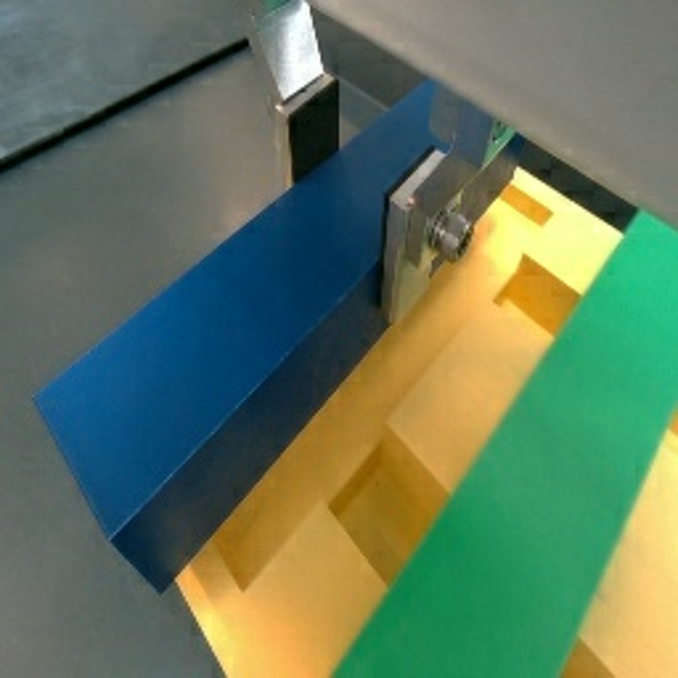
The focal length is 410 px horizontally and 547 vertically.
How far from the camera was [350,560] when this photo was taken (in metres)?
0.13

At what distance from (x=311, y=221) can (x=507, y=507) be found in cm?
8.4

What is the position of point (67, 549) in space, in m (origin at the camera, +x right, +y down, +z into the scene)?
(-0.119, 0.071, 0.184)

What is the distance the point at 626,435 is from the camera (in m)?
0.12

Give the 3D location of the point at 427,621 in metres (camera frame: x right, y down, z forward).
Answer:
(0.023, 0.052, 0.100)

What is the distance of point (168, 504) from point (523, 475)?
0.10 metres

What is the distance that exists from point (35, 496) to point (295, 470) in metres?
0.14

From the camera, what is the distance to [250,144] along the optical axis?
1.098ft

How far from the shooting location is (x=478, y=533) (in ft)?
0.36

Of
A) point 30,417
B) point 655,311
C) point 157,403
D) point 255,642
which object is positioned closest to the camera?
point 157,403

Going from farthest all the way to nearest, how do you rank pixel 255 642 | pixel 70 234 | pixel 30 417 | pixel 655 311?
pixel 70 234
pixel 30 417
pixel 655 311
pixel 255 642

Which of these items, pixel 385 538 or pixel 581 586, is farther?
pixel 385 538

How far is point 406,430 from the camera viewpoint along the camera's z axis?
0.507 ft

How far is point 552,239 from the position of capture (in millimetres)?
207

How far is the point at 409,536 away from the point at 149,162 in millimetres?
286

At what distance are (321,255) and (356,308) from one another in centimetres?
1.5

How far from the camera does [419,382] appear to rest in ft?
0.54

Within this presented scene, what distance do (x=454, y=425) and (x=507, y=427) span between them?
3.2 centimetres

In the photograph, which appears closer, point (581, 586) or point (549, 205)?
point (581, 586)

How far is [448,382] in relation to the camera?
0.542ft

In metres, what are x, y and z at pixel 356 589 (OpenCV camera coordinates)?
(0.008, 0.059, 0.128)

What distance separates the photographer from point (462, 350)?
0.17 meters
